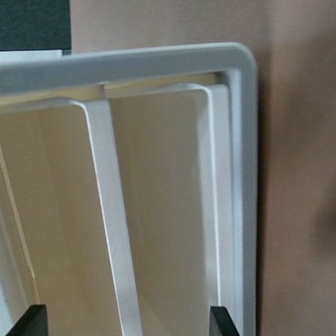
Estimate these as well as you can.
TCP delta to the drawer fronts @ (x=115, y=251): left: 0.2 in; up: 1.5 in; forward: 0.1 in
